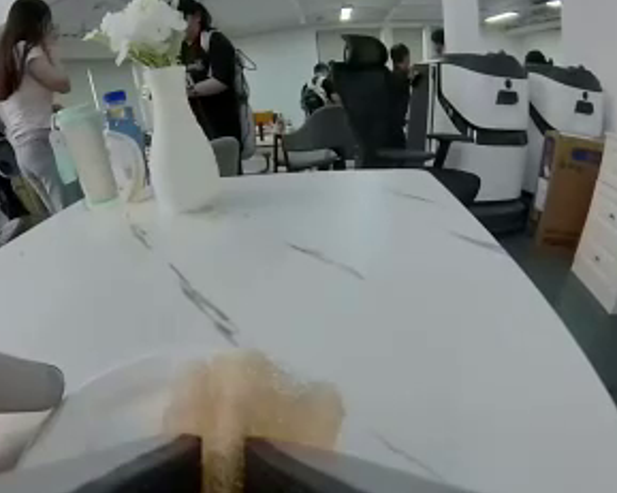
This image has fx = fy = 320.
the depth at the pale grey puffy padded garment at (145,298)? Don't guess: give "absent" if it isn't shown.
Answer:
absent
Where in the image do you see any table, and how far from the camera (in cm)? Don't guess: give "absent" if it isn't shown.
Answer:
(372,299), 25.6 cm
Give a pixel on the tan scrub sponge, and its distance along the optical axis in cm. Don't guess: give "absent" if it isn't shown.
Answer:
(233,404), 10.5 cm
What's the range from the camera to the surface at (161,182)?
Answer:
Along the camera's viewing axis, the surface at (161,182) is 42.7 cm out.
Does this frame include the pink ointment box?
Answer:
nope
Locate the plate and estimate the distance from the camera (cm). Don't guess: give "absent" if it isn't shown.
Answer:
(73,412), 13.8 cm
